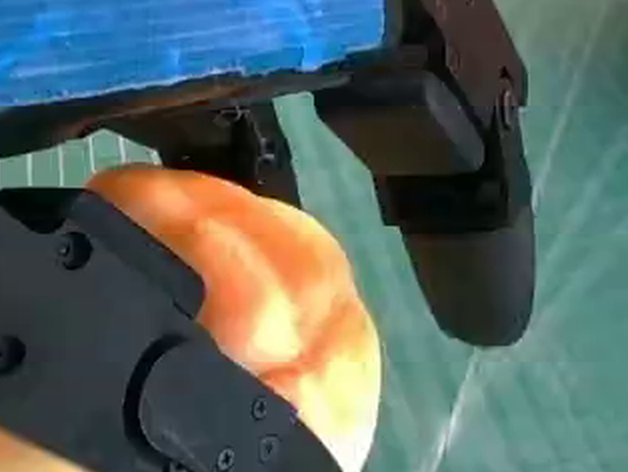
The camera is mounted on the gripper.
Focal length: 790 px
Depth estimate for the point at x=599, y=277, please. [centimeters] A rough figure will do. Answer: 22 cm
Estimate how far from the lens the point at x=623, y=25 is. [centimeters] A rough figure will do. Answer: 29 cm
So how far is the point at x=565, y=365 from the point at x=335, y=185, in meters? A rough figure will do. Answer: 0.09 m
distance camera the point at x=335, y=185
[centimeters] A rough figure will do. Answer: 25 cm
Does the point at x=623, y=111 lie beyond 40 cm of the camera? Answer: no
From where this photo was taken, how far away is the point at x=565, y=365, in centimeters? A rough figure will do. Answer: 21 cm
